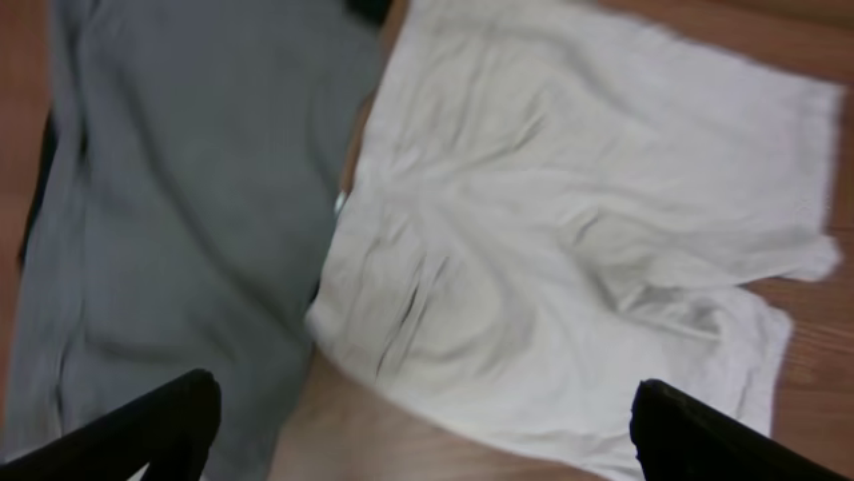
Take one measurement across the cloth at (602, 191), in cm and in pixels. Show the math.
Physical span ≈ 52.6 cm
Edges: (516, 452), (657, 27)
Span in pixels = √((657 - 516)² + (452 - 27)²) = 448 px
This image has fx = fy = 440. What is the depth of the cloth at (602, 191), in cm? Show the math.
Depth = focal length · physical span / span in pixels = 440 · 52.6 / 448 = 51.7 cm
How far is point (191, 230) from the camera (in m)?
0.39
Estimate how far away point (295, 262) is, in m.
0.42
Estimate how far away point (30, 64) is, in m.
0.39
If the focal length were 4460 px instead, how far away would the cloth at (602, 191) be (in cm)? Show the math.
Depth = focal length · physical span / span in pixels = 4460 · 52.6 / 448 = 523.7 cm
